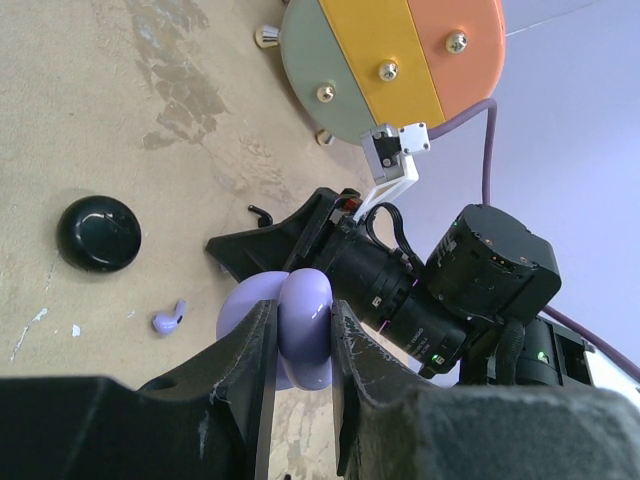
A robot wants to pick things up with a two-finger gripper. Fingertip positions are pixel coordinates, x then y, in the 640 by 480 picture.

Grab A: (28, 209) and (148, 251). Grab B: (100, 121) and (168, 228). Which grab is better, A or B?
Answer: A

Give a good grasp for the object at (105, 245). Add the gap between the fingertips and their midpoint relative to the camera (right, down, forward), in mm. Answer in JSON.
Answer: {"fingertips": [[75, 182], [113, 289]], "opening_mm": 71, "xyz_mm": [-146, -4, 245]}

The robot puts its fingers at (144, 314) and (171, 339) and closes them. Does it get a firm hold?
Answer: Yes

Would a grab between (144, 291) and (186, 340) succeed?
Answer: Yes

